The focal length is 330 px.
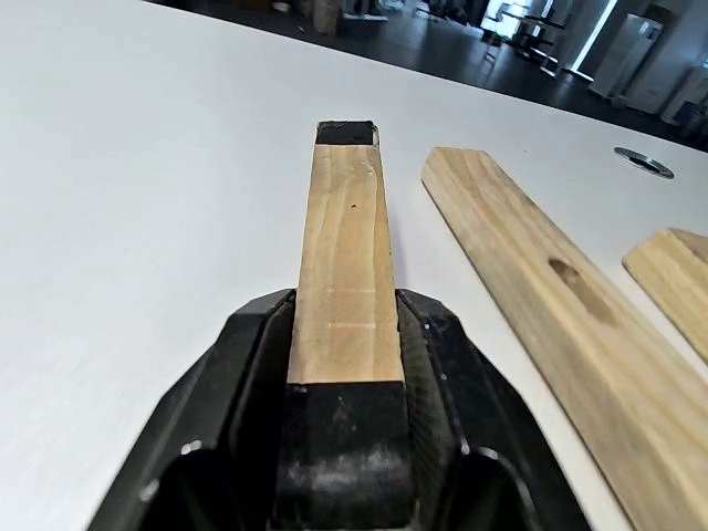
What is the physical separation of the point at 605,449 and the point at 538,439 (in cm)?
5.0

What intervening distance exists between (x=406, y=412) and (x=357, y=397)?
0.43 inches

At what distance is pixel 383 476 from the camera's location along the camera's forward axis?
65mm

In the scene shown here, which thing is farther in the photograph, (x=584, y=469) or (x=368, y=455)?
(x=584, y=469)

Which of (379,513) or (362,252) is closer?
(379,513)

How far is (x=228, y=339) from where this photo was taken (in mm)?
69

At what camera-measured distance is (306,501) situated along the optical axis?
6.3cm

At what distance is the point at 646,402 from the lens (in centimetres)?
8.2

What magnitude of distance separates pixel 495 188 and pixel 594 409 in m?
0.099

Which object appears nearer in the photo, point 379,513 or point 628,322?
point 379,513

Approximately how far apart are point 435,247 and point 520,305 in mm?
46

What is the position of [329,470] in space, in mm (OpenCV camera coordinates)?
(-5, 36, 65)

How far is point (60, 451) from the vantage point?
0.071 metres

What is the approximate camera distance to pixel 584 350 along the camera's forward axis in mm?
93

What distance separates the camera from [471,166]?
6.43 inches

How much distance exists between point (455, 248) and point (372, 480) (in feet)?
0.365

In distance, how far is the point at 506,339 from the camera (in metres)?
0.120

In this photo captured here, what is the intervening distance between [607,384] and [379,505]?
66mm

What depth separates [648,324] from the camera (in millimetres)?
105

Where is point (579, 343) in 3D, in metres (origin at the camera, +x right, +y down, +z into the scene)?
(0.063, 0.017, 0.094)

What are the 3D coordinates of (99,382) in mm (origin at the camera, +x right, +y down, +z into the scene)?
(-63, 24, 83)
